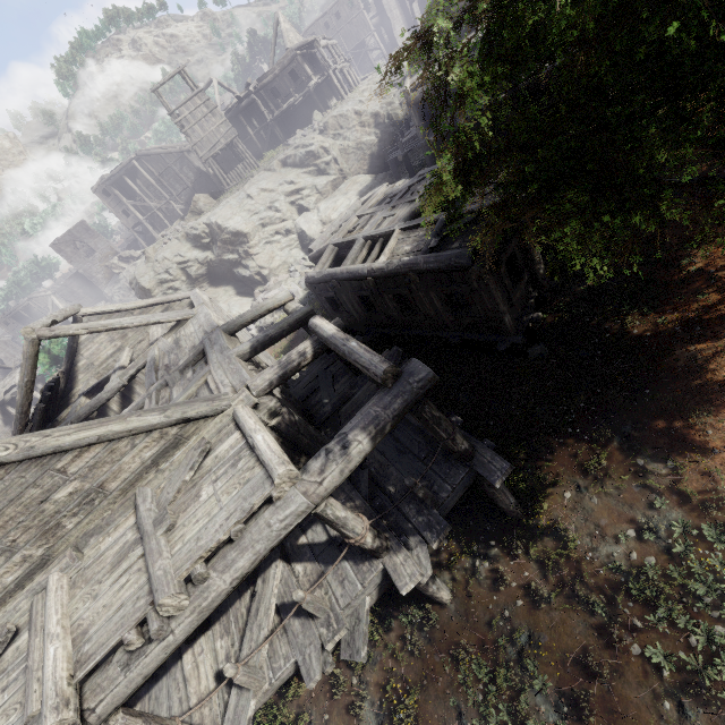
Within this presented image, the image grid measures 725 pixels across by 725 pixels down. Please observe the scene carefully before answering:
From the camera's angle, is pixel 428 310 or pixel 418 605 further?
pixel 428 310

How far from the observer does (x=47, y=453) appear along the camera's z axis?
588 centimetres

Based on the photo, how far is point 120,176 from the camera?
44.2 meters

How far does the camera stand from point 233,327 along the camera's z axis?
36.3 feet

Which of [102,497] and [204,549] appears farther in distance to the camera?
[102,497]

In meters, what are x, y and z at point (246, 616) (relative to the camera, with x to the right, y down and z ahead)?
(-2.36, 5.17, 7.37)

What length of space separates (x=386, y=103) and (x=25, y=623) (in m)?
38.1

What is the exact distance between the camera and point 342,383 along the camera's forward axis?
435 inches

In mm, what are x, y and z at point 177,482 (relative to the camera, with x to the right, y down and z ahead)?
(-3297, 2128, 6453)

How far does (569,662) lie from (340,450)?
5496mm

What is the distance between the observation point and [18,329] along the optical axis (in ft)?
235

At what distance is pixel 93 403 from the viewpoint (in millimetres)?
13898

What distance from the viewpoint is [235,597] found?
783cm

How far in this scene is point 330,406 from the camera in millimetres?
10500

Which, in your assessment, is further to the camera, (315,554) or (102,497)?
(315,554)

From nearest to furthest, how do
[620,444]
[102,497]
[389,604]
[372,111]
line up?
[102,497], [620,444], [389,604], [372,111]

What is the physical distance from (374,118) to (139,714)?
3373 cm

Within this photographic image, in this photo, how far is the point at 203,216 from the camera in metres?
26.7

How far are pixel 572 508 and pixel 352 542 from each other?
16.2 feet

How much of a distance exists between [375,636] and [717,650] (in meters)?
6.12

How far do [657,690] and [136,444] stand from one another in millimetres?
9410

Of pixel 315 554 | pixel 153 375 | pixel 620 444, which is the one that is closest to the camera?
pixel 315 554

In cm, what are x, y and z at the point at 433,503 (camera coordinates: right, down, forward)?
(134, 266, 684)
